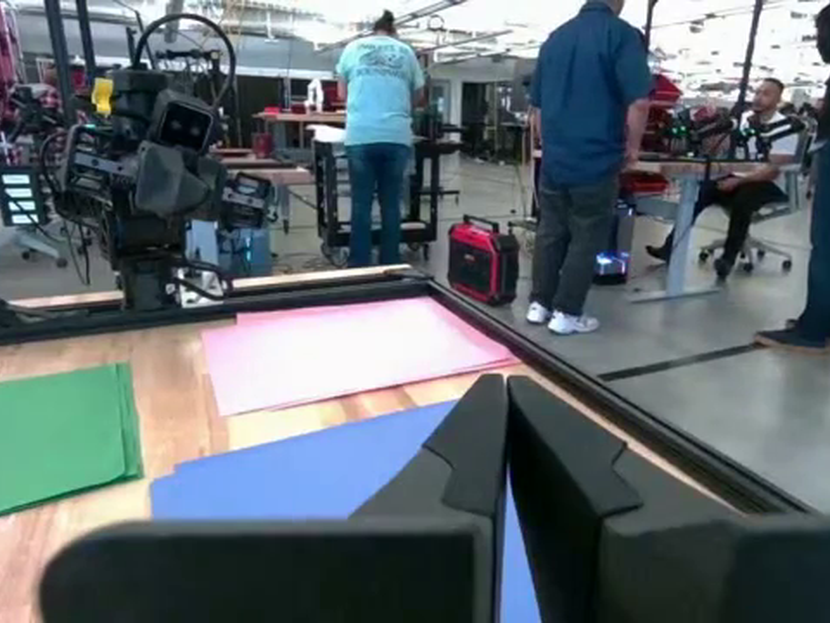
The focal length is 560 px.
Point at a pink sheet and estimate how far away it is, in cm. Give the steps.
Position in the image: (298, 355)
Endpoints: (210, 369), (475, 331)
Apparent size = √((475 − 210)² + (369 − 331)²) = 268 px
Actual size ≈ 30.4 cm
Distance from the camera = focal length × actual size ÷ apparent size = 560 × 30.4 ÷ 268 = 63.5 cm
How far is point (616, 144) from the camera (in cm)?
205.5
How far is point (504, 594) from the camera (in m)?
0.313
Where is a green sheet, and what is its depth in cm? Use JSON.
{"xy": [14, 442], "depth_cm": 43.1}
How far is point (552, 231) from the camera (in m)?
2.369
